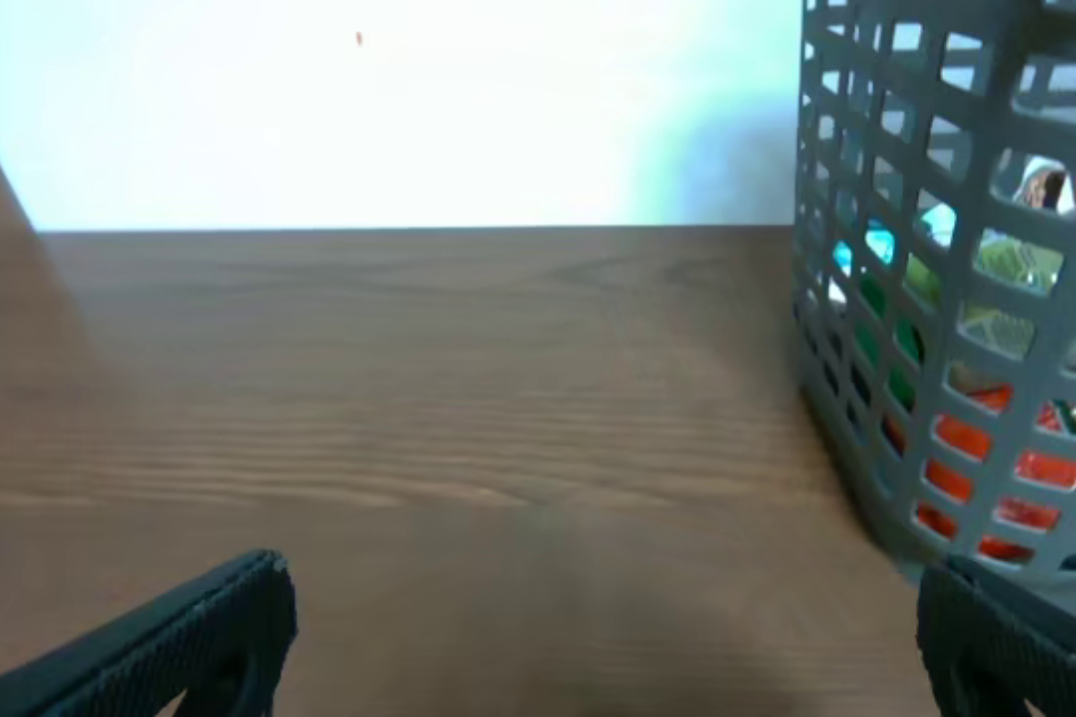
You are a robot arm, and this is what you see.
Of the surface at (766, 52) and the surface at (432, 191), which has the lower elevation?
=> It's the surface at (432, 191).
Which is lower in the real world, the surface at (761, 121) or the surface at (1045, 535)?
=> It's the surface at (1045, 535).
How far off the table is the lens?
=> The camera is at 9.6 in.
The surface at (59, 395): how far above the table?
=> Its height is 0.0 in.
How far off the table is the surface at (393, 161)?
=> It's 2.5 in up.
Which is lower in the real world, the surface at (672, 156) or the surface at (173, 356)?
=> It's the surface at (173, 356).
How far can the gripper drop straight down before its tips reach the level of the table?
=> I'd estimate 6.4 in.
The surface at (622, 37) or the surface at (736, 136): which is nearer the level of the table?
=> It's the surface at (736, 136).
